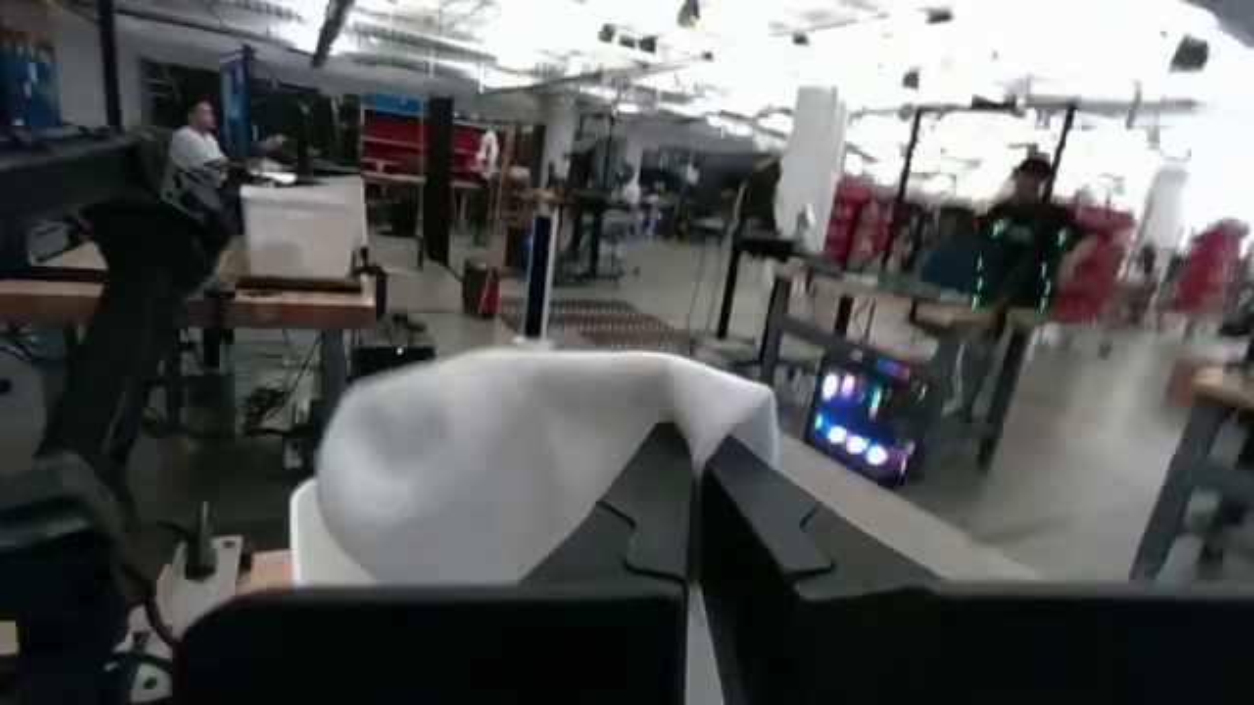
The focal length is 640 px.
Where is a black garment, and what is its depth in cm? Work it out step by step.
Location: (1029, 232)
Edges: (983, 250), (1059, 259)
Size in pixels = sqrt((1059 - 983)^2 + (259 - 250)^2) = 77 px
Physical size: about 33.2 cm
Distance from the camera = focal length * physical size / size in pixels = 640 * 33.2 / 77 = 275.9 cm
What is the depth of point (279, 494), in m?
1.954
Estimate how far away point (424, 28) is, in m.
4.554
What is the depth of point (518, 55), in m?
4.722
